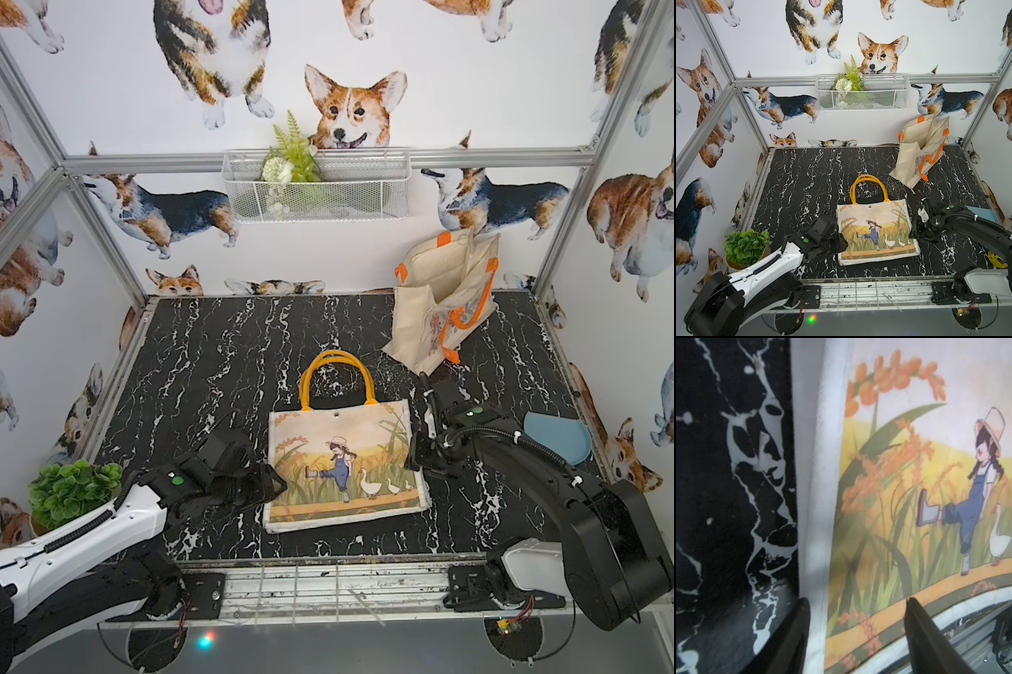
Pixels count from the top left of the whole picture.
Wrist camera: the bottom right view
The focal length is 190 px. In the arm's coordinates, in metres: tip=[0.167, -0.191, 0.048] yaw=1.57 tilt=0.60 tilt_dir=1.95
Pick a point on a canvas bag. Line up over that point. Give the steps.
Canvas bag: pixel (945, 484)
Where the gripper would land: (832, 574)
Error right in the image ~ 0.082 m
Error up in the image ~ 0.049 m
Image right, in the arm's axes = (cos(yaw), sin(yaw)) = (cos(1.57), sin(1.57)) = (0.001, 1.000)
Image up, in the arm's axes = (-sin(yaw), cos(yaw)) = (-1.000, 0.001)
Move = error right * image right + error up * image up = 0.082 * (0.001, 1.000) + 0.049 * (-1.000, 0.001) = (-0.049, 0.082) m
New position = tip + move = (0.167, -0.191) + (-0.049, 0.082) = (0.118, -0.109) m
Distance to move = sqrt((-0.049)**2 + 0.082**2) = 0.096 m
Lined up to begin with (within 0.02 m)? 0.096 >= 0.02, so no
